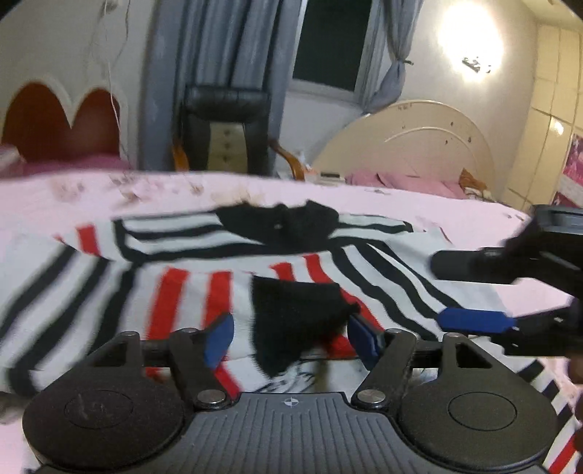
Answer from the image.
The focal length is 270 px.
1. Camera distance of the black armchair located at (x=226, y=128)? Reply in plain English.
The camera sees the black armchair located at (x=226, y=128) at a depth of 1.18 meters.
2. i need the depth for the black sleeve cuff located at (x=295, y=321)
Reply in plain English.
In this image, the depth of the black sleeve cuff located at (x=295, y=321) is roughly 0.19 meters.
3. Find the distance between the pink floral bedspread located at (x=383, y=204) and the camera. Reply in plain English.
The camera sees the pink floral bedspread located at (x=383, y=204) at a depth of 0.44 meters.
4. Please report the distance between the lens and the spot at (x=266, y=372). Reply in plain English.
The camera is separated from the spot at (x=266, y=372) by 0.16 meters.
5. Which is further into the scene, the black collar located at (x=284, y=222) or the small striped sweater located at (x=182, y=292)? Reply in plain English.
Of the black collar located at (x=284, y=222) and the small striped sweater located at (x=182, y=292), the one sitting further away is the black collar.
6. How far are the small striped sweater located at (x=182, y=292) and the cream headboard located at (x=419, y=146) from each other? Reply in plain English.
Taking depth into account, the small striped sweater located at (x=182, y=292) and the cream headboard located at (x=419, y=146) are 1.98 meters apart.
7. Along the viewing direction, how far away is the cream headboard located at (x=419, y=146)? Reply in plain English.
The camera depth at the cream headboard located at (x=419, y=146) is 1.71 meters.
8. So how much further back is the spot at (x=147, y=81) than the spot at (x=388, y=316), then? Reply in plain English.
The distance from the camera to the spot at (x=147, y=81) minus the distance to the spot at (x=388, y=316) comes out to 0.84 meters.
